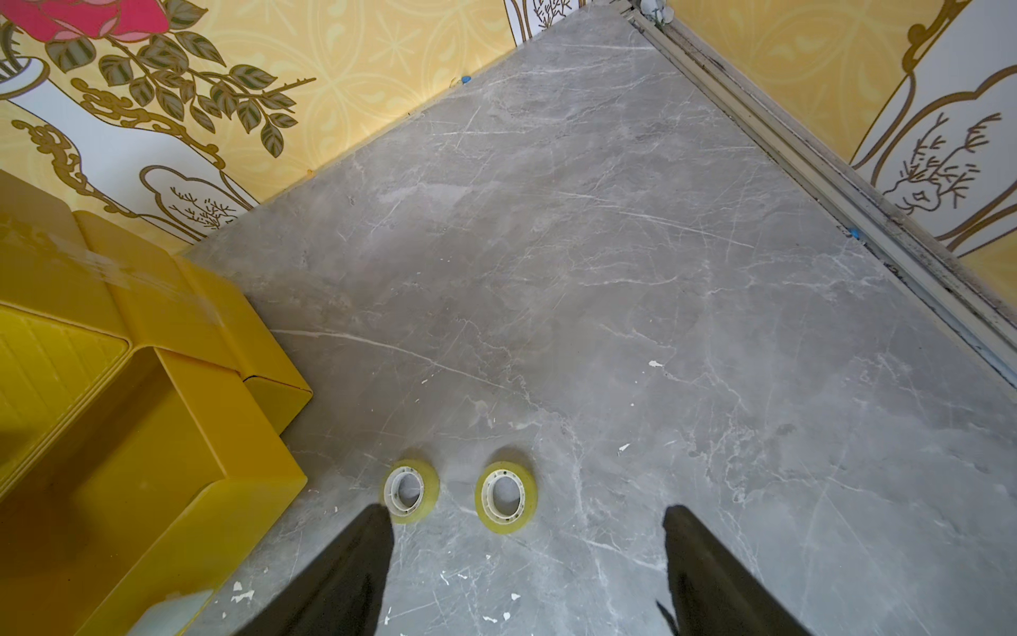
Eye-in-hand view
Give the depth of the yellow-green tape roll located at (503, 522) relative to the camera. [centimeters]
Maybe 26.8 centimeters.
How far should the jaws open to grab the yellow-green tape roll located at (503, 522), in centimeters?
I'd put it at 4.8 centimeters.
